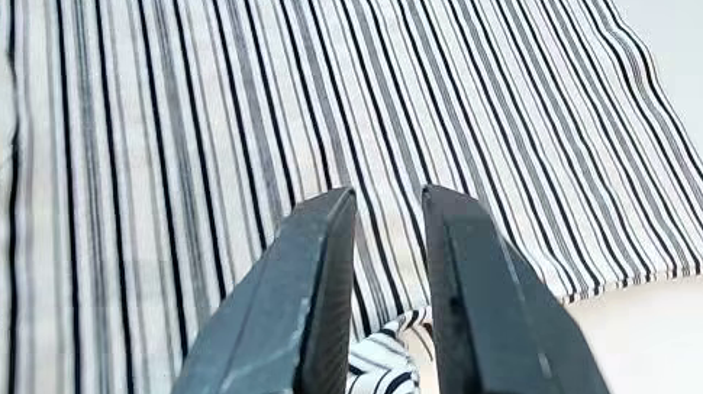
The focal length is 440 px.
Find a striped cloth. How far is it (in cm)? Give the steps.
Location: (244, 28)
Opposite edges: (13, 144), (689, 144)
Apparent span = 689 − 13 = 676 px
Real span ≈ 37.3 cm
Distance = focal length × real span ÷ apparent span = 440 × 37.3 ÷ 676 = 24.3 cm
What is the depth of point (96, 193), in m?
0.19
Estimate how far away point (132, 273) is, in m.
0.18
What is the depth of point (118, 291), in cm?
17.6
